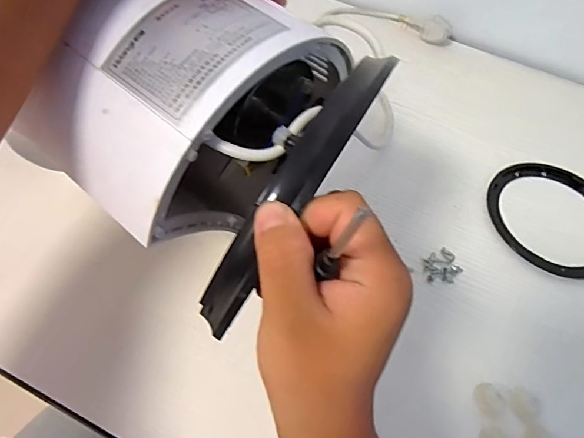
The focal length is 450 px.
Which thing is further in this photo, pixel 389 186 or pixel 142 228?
pixel 389 186

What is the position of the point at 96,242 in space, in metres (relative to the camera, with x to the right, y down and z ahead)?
(-0.160, 0.019, 0.362)

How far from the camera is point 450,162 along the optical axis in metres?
0.498

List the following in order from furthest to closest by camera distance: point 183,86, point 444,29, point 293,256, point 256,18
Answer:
point 444,29, point 256,18, point 183,86, point 293,256

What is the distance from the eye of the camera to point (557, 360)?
1.245ft

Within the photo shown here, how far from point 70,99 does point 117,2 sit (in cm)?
6.0

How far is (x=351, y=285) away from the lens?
17.7 centimetres

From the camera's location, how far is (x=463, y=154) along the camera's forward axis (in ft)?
1.670

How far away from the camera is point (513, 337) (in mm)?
384

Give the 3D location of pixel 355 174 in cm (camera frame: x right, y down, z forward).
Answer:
(6.5, -4.6, 46.6)

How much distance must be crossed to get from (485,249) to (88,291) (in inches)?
13.89

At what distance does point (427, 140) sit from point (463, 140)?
0.047 metres

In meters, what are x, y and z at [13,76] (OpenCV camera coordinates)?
(-0.137, -0.070, 0.216)

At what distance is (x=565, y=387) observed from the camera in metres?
0.366

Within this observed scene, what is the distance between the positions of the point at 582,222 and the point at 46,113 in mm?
484

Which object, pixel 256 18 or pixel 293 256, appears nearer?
pixel 293 256

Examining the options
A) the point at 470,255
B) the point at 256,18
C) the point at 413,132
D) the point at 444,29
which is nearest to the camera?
the point at 256,18

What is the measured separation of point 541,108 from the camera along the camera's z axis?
1.948ft

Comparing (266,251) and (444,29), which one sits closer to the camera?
(266,251)

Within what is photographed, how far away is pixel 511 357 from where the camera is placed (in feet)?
1.240

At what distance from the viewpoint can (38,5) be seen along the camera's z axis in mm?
209

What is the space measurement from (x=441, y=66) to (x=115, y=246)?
48.2 cm

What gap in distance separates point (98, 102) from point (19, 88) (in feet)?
0.123
